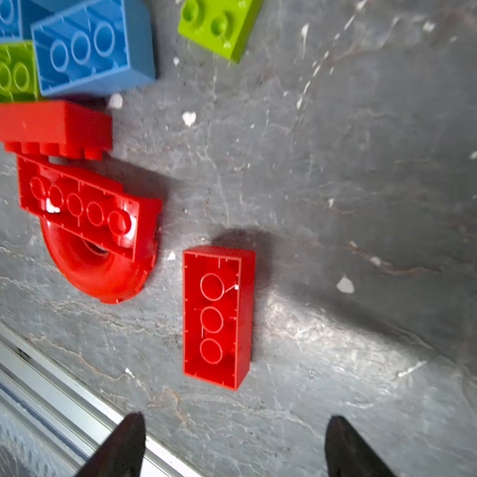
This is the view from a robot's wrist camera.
If a divider were set up midway between the narrow lime green lego at pixel (217, 22) and the blue brick at pixel (93, 42), which compartment would the narrow lime green lego at pixel (217, 22) end up in, from the camera's view: right or left?
Right
To switch this shot from landscape to portrait, suppose you rotate it a quarter turn to the right, clockwise. Would the narrow lime green lego at pixel (217, 22) then sit above or below the blue brick at pixel (93, 42)?
Below
